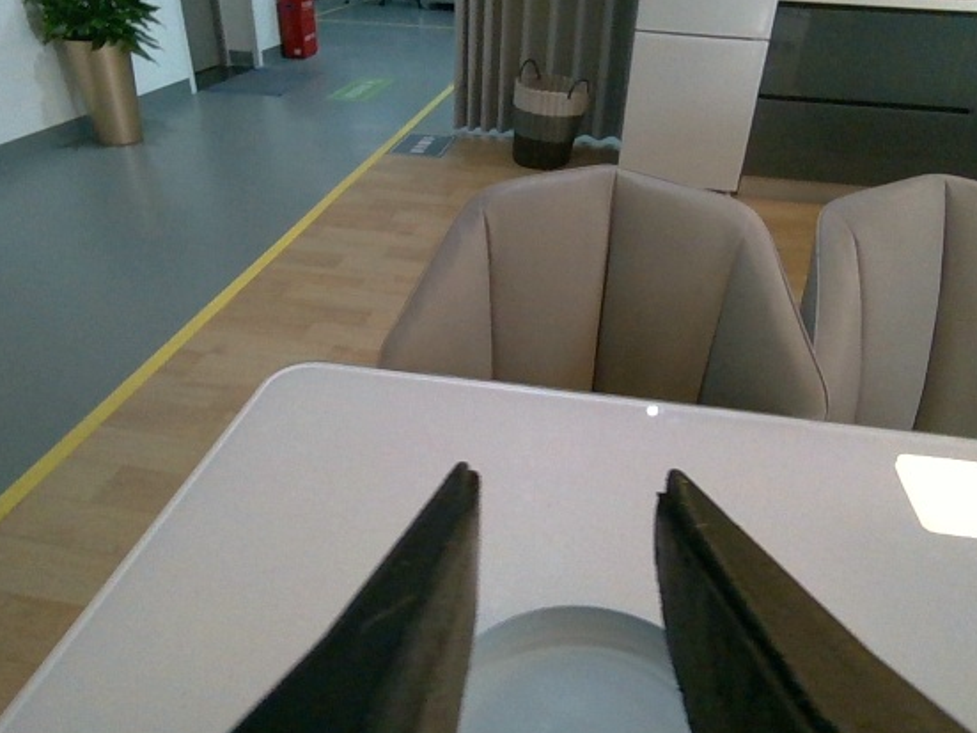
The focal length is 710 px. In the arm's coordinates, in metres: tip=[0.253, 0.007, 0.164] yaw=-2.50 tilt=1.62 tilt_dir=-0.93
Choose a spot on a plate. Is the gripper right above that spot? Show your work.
Plate: at (566, 685)
Where the gripper would land: below the picture
Gap right in the picture ≈ 0.042 m
Gap up in the picture ≈ 0.210 m
Picture right, in the arm's axes = (cos(yaw), sin(yaw)) = (cos(-2.50), sin(-2.50)) = (-0.801, -0.598)
Picture up, in the arm's axes = (-sin(yaw), cos(yaw)) = (0.598, -0.801)
Move = gap right × picture right + gap up × picture up = 0.042 × (-0.801, -0.598) + 0.210 × (0.598, -0.801) = (0.092, -0.193) m
Goal = tip + move = (0.253, 0.007) + (0.092, -0.193) = (0.345, -0.186) m
Length of the move = √(0.092² + (-0.193)²) = 0.214 m
Lined up (within 0.02 m)? 0.214 ≥ 0.02, so no
